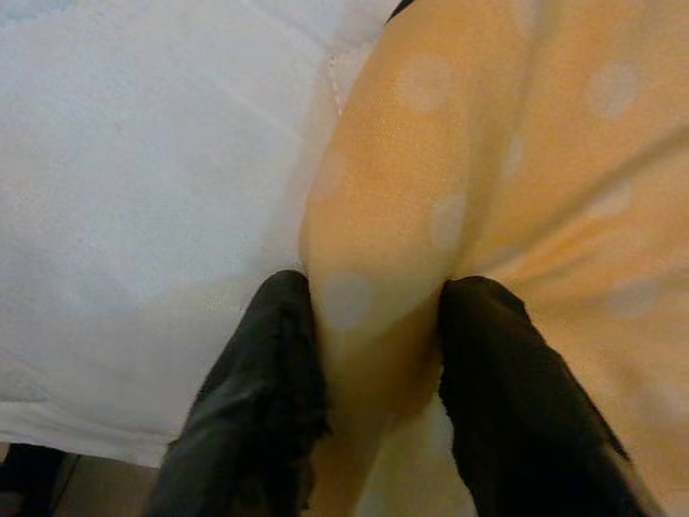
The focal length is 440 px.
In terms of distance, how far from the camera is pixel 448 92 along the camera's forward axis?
3.08 inches

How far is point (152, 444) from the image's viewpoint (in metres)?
0.126

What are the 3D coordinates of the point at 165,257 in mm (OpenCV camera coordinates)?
(-40, 1, 99)

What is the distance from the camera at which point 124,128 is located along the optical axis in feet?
0.314

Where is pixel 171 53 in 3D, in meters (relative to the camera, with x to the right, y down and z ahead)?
(-0.038, -0.045, 0.096)

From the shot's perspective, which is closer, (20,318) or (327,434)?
(327,434)

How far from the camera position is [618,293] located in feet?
0.341

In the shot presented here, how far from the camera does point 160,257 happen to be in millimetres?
99

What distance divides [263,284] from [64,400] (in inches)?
2.70

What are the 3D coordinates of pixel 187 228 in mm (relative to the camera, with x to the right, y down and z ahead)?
(-35, -6, 98)

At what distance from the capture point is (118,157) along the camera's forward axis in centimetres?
9.6

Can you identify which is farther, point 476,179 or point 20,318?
point 20,318

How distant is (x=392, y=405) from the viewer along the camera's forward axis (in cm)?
8.6

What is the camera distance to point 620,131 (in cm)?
9.4

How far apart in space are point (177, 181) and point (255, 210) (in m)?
0.019

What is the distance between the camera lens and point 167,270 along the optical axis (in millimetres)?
99

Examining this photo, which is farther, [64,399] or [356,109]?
[64,399]

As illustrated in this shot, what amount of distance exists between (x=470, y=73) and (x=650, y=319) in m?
0.075

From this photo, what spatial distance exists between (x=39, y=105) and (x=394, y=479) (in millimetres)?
111
